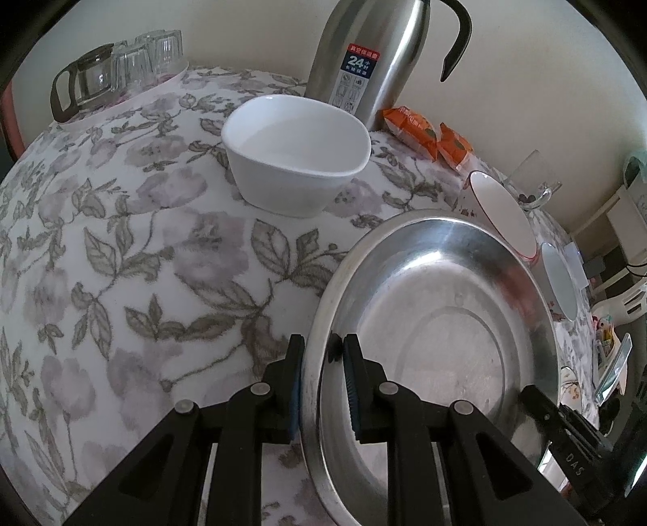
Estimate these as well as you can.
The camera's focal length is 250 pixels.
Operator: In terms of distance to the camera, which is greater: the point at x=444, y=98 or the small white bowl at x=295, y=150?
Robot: point at x=444, y=98
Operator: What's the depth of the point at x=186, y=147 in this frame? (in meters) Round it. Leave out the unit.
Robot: 0.20
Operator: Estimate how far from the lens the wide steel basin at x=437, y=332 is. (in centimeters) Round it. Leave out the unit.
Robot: 16
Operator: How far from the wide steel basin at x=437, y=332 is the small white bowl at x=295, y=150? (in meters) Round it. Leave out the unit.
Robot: 0.21
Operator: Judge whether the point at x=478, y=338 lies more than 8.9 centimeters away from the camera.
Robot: Yep
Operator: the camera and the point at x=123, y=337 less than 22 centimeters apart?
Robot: Yep
